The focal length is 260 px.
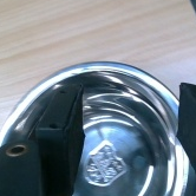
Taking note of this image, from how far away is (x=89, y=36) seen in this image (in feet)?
0.896

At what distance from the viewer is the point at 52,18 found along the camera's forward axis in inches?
11.74

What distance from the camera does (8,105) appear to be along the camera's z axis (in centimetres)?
27.0

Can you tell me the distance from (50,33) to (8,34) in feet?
0.182

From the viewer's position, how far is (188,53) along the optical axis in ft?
0.760

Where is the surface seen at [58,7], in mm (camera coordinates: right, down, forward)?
(-47, -107, 302)

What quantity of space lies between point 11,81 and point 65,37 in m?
0.076

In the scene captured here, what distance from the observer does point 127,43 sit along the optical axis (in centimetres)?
25.6

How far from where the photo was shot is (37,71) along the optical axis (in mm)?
276

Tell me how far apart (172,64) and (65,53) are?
0.112 meters

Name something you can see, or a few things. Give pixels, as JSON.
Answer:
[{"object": "bowl", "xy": [121, 144]}]

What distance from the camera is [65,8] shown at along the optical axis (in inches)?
11.72

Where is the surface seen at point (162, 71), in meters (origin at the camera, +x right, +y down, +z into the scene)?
(0.059, -0.025, 0.234)

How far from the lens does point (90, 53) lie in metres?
0.264

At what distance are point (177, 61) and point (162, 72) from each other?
1.7 cm
